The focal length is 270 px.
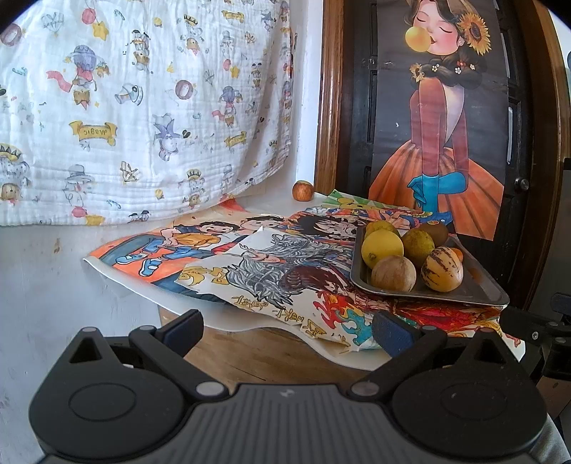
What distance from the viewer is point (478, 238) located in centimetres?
89.9

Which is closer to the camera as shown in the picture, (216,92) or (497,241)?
(216,92)

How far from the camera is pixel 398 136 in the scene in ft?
3.02

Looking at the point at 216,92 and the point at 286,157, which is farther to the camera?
the point at 286,157

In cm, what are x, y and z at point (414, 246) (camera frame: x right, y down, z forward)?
(17.4, -0.1, 33.5)

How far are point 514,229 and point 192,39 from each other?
125.8cm

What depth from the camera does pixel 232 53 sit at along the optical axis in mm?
410

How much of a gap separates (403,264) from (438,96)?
3.107 feet

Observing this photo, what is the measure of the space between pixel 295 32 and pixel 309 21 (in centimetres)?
13.5

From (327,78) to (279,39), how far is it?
248 mm

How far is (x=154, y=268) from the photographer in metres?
0.27

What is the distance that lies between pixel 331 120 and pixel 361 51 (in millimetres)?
436

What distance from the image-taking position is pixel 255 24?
0.44m

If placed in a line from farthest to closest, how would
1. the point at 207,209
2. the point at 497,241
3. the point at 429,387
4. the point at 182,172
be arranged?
the point at 497,241 → the point at 207,209 → the point at 182,172 → the point at 429,387

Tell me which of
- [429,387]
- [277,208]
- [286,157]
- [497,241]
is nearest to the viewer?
[429,387]

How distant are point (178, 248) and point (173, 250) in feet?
0.04

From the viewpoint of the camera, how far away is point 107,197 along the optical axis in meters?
0.29

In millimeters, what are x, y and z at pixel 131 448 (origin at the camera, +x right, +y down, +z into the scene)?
(-31, 40, 34)

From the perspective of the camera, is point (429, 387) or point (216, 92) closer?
point (429, 387)

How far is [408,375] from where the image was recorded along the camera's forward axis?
0.06 metres

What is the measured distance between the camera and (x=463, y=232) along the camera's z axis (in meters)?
0.92

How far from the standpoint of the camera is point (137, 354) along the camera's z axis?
0.254ft

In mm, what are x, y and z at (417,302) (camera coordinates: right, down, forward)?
(135, 59, 250)
